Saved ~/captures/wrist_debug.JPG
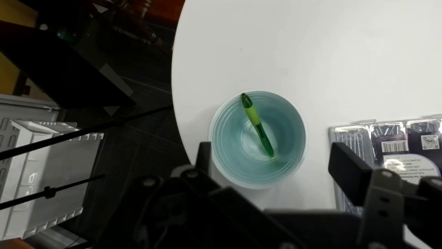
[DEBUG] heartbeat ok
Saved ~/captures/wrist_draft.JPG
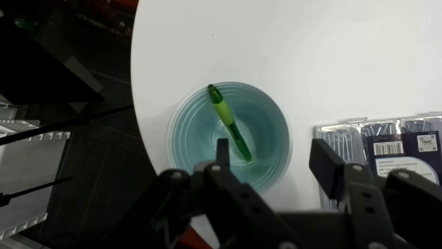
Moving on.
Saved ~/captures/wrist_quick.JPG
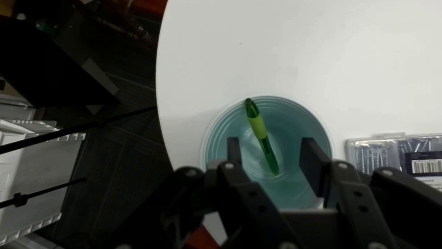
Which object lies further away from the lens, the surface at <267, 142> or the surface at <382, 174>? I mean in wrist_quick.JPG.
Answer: I think the surface at <267, 142>.
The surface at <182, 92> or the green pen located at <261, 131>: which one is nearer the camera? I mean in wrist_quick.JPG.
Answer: I'd say the green pen located at <261, 131>.
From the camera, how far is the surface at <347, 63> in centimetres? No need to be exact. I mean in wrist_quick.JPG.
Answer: It's about 28 centimeters away.
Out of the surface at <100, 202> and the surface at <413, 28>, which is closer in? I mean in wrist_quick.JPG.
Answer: The surface at <413, 28> is closest.
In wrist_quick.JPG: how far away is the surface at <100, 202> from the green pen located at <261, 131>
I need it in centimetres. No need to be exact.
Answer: Best guess: 111 centimeters.
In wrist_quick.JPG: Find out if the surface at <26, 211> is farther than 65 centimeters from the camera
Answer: Yep.
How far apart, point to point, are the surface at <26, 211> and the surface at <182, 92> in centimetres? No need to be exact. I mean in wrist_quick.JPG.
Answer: It's about 99 centimeters.
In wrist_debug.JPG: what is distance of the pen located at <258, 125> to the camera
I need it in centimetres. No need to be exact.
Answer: Depth: 28 centimeters.
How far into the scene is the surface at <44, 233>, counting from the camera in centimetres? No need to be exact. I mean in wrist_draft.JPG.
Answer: About 111 centimeters.
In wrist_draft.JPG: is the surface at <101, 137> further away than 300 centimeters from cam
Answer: Nope.
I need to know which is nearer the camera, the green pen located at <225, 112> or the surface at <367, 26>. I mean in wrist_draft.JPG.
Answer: I'd say the green pen located at <225, 112>.
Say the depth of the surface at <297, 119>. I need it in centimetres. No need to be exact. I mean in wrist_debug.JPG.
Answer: Roughly 25 centimeters from the viewpoint.
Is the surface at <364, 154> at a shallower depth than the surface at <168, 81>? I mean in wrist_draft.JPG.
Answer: Yep.
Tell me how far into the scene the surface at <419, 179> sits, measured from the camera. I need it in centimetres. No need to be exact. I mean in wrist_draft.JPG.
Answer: About 11 centimeters.
